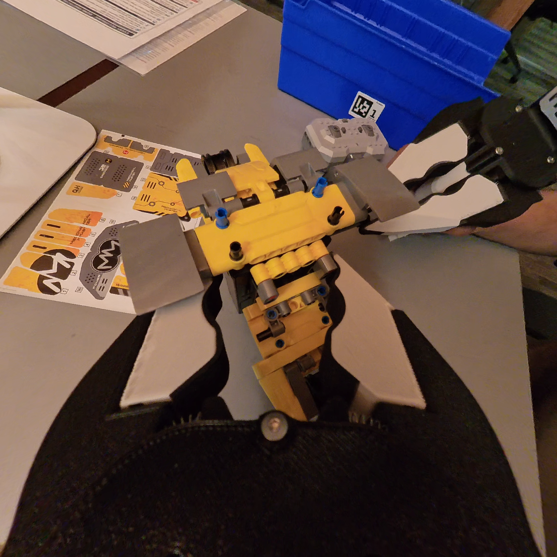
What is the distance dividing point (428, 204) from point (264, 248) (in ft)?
0.400

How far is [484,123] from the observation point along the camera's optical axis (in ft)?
0.544

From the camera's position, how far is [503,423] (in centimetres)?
21.8

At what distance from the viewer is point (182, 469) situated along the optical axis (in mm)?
45

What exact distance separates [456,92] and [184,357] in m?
0.381

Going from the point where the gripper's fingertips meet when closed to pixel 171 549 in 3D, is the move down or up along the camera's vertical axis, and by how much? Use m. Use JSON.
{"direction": "down", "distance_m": 0.057}

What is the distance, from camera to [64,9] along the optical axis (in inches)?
12.53

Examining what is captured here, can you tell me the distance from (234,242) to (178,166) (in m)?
0.078

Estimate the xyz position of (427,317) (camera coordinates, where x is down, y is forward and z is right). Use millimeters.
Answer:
(41, 248, 158)

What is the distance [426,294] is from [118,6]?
1.931 feet

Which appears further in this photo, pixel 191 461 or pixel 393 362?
pixel 393 362

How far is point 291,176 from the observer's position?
11.8 centimetres

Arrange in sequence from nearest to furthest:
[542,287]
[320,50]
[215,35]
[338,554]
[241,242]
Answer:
[338,554]
[241,242]
[320,50]
[215,35]
[542,287]

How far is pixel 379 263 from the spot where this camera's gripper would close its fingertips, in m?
0.158

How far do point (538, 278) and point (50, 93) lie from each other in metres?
2.229

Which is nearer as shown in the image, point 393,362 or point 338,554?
point 338,554

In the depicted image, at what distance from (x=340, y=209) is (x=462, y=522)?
9.6 centimetres

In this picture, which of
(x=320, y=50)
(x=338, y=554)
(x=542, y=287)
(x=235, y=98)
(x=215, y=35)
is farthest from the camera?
(x=542, y=287)

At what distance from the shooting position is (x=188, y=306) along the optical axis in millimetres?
91

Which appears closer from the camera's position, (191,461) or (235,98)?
(191,461)

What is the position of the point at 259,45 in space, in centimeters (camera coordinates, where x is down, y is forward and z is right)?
(-38.3, 38.4, -3.2)

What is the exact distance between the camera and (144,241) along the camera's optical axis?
0.308 ft

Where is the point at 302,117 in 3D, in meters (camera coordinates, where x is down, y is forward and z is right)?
(-0.230, 0.335, 0.034)

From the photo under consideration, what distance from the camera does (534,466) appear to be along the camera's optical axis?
0.680 feet

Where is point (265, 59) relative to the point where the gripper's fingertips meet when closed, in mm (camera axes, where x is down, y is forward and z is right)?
(-335, 220, -21)

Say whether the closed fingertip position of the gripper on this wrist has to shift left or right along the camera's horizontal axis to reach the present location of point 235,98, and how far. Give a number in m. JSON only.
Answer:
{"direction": "left", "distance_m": 0.058}

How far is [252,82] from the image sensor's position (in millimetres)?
342
